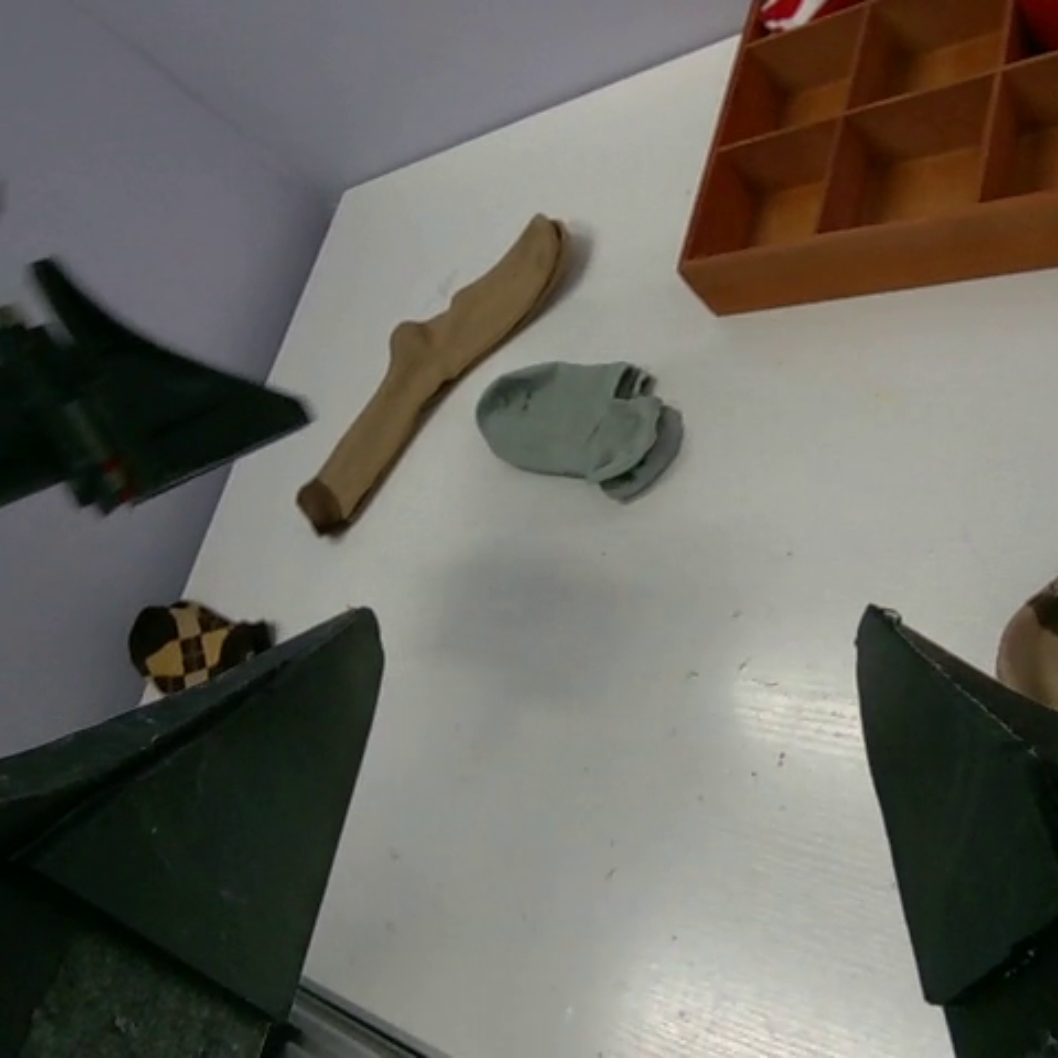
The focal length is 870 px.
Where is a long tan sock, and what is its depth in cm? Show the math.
Position in the image: (430, 353)
Edges: (300, 507), (555, 220)
Size in the image = sqrt((555 - 300)^2 + (507 - 220)^2) = 384 px
Actual size ≈ 30.6 cm
Distance from the camera = focal length * actual size / size in the image = 870 * 30.6 / 384 = 69.3 cm
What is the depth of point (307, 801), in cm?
11.7
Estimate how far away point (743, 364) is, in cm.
51.2
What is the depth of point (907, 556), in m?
0.408
